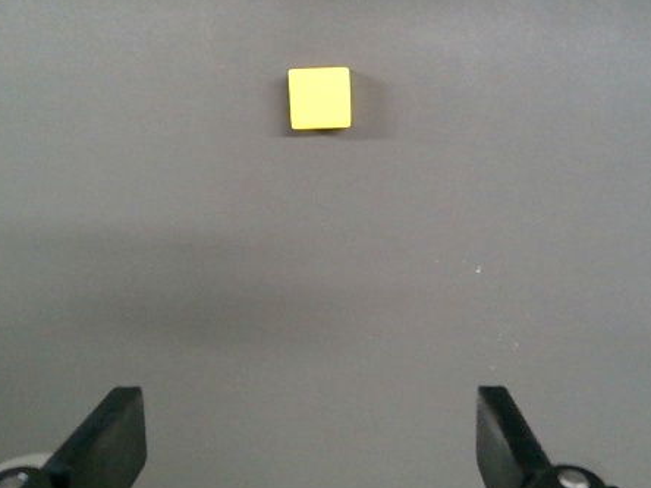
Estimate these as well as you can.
How far off is the block at x=321, y=90 from whoever took this picture?

approximately 47.4 cm

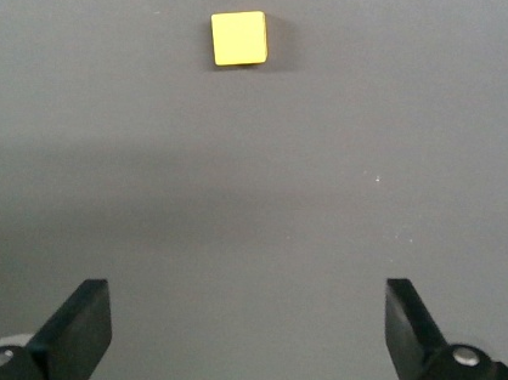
How far off is the block at x=237, y=30 from whoever took this picture?

approximately 46.4 cm

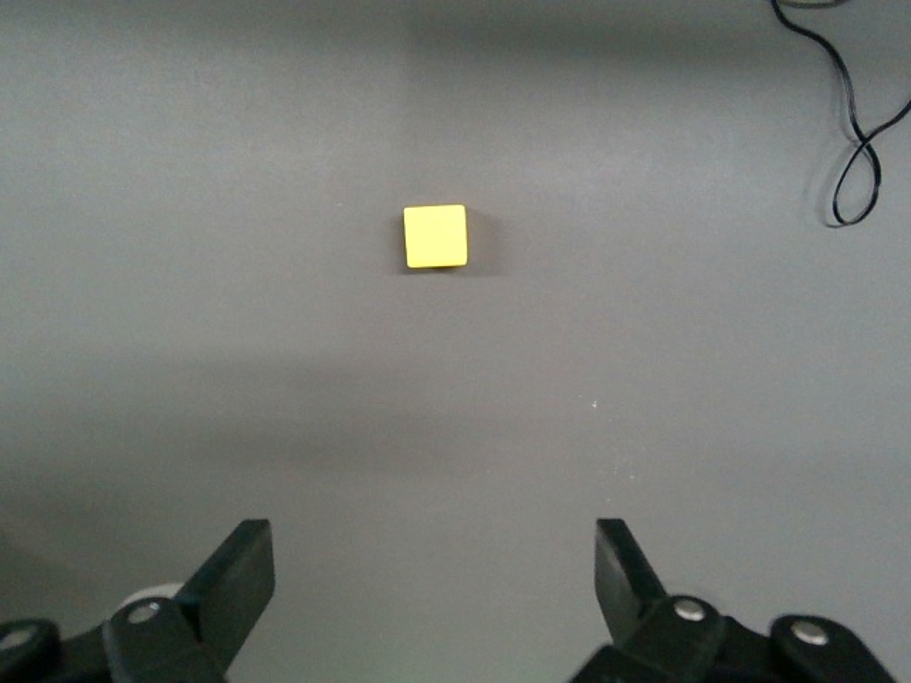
How far off is the block at x=434, y=228 from whoever took this picture?

approximately 46.1 cm

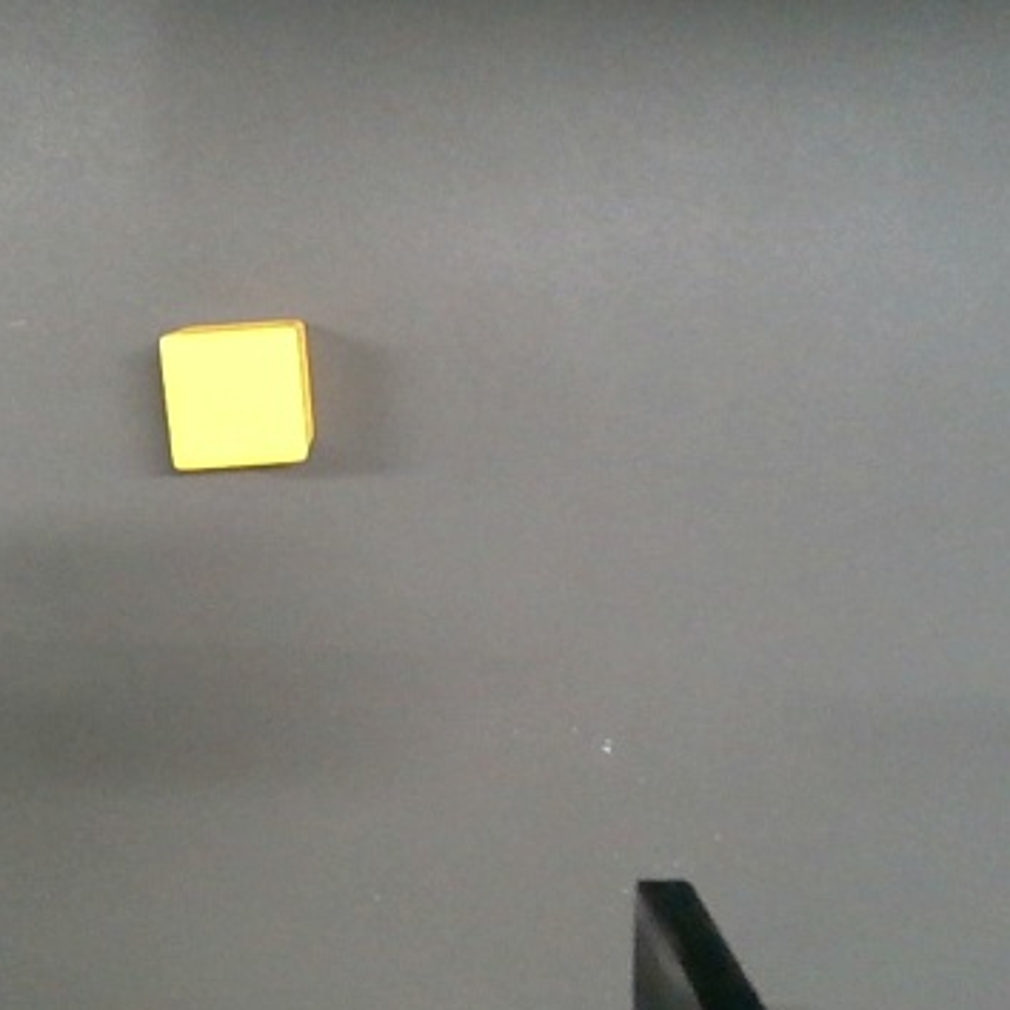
How far off is the block at x=235, y=380 from whoever took this picture?

approximately 40.5 cm

